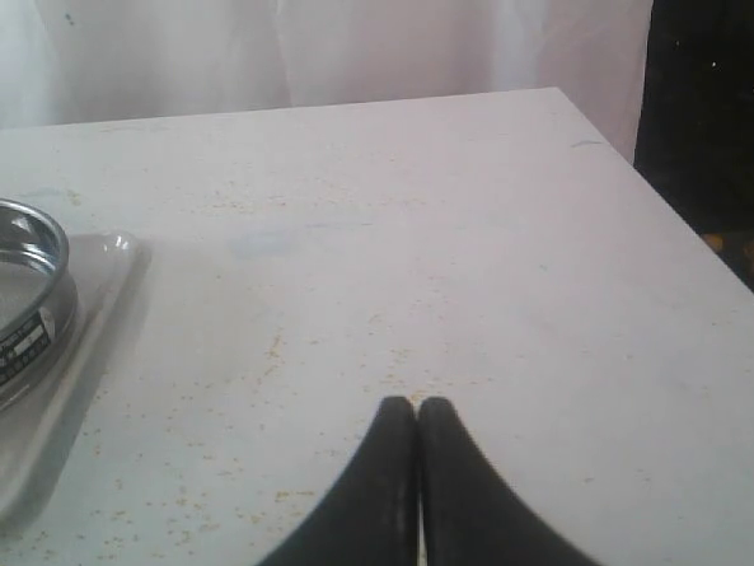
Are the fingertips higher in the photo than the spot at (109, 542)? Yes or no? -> yes
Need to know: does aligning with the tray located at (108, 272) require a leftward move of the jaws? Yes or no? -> yes
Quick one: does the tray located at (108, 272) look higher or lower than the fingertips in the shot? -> higher
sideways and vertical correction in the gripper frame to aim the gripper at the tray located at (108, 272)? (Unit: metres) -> left: 0.206 metres; down: 0.078 metres
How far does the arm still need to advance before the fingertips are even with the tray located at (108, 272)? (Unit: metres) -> 0.318 metres
